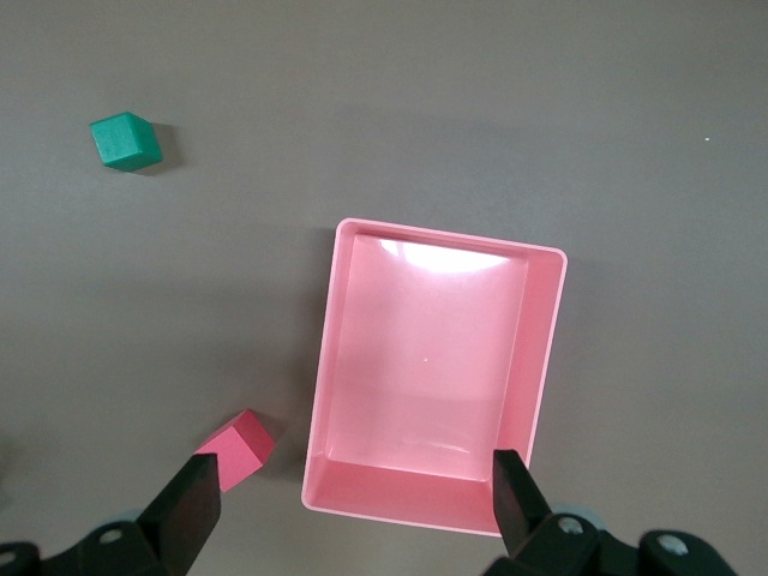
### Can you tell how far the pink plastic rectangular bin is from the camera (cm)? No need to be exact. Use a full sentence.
The camera is separated from the pink plastic rectangular bin by 58cm.

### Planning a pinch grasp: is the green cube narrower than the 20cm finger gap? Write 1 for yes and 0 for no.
1

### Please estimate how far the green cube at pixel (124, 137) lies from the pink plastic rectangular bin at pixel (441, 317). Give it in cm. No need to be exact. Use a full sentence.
distance from the green cube at pixel (124, 137) to the pink plastic rectangular bin at pixel (441, 317) is roughly 42cm

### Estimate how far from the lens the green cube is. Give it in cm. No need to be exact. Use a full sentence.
Seen from the camera, the green cube lies at a depth of 52cm.

